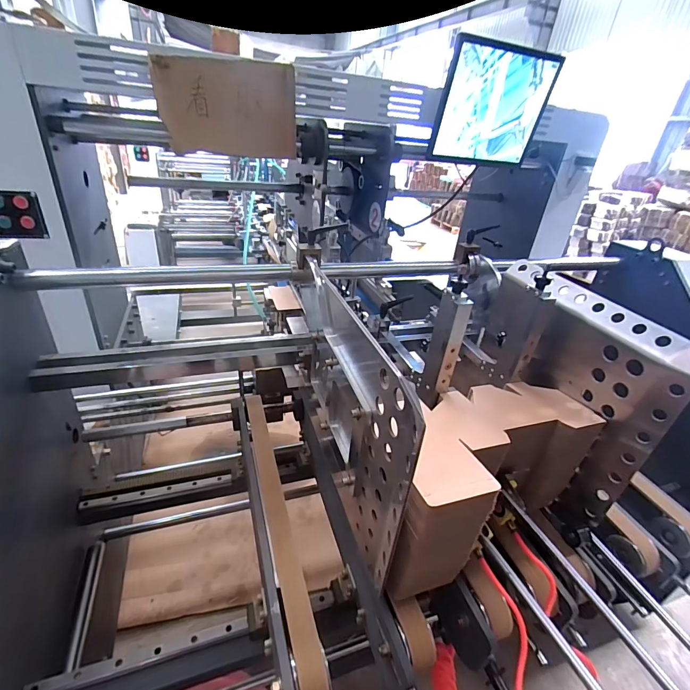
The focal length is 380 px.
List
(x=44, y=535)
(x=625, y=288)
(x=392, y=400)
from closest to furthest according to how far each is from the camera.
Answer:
(x=392, y=400), (x=44, y=535), (x=625, y=288)

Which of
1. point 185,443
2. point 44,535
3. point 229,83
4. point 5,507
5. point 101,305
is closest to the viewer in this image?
point 5,507

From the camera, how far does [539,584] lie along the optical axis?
630 millimetres

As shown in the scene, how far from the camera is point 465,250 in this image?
0.92 meters

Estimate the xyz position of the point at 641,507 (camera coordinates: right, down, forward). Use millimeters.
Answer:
(614, 336, 779)

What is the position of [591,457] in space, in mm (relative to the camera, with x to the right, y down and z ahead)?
(442, 202, 675)

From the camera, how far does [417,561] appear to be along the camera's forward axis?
545 mm

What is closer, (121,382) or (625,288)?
(625,288)

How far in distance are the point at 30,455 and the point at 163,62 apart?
86.5 centimetres

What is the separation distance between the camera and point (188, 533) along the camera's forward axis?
1390 millimetres

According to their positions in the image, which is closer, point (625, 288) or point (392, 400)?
point (392, 400)

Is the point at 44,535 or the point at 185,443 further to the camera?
the point at 185,443

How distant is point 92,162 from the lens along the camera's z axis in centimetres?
116.9

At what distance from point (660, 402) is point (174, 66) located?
45.19 inches

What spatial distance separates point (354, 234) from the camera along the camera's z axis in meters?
1.31

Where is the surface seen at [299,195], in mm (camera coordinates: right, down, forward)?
(-160, -527, 1326)

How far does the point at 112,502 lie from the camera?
35.45 inches

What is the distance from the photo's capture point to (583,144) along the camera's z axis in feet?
3.74

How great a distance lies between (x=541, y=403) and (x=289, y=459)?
64.5cm

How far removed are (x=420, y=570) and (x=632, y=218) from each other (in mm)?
2428

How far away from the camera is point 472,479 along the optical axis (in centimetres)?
52.7

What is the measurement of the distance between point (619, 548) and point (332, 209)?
1364mm

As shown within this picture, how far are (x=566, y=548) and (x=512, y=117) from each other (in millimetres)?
1041
